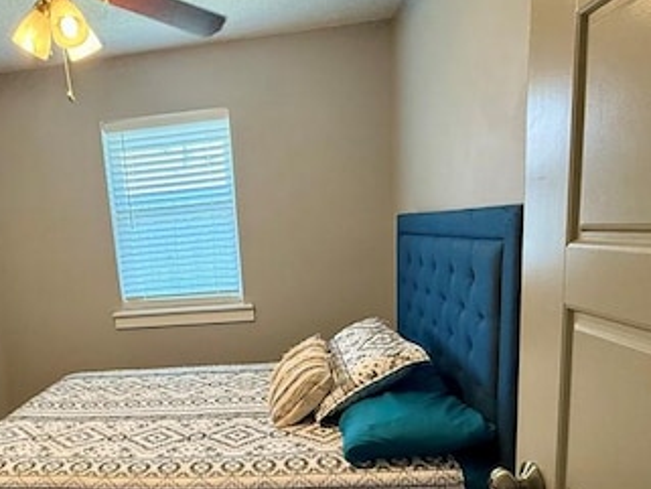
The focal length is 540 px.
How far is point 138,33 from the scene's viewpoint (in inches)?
115

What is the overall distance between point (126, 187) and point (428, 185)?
1843 millimetres

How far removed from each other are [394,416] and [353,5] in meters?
2.21

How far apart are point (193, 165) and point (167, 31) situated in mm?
756

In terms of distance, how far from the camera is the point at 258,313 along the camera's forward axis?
11.1 ft

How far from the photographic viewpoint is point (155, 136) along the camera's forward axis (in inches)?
132

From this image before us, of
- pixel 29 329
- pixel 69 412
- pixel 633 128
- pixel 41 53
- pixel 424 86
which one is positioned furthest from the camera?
pixel 29 329

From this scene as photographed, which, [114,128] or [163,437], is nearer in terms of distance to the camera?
[163,437]

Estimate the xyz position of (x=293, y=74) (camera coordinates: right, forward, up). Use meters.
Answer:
(-0.23, 3.35, 0.96)

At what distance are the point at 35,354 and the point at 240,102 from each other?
214cm

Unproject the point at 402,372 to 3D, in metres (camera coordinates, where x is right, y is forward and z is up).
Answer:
(0.25, 1.88, -0.45)

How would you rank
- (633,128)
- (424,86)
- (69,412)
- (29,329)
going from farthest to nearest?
1. (29,329)
2. (424,86)
3. (69,412)
4. (633,128)

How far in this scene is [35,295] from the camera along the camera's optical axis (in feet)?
10.8

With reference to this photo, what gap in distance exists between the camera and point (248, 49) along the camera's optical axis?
10.9 feet

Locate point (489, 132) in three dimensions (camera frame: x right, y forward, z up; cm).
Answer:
(49, 196, 33)

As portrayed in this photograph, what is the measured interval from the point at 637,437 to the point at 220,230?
9.57ft

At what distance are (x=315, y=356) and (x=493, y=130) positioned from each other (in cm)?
101

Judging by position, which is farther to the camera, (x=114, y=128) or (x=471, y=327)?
(x=114, y=128)

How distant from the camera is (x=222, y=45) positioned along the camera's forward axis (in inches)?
130

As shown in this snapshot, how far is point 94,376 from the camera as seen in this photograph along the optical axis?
8.90 ft

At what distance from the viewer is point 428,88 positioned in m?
2.67

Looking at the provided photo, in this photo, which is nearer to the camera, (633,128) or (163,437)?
(633,128)

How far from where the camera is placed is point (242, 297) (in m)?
3.40
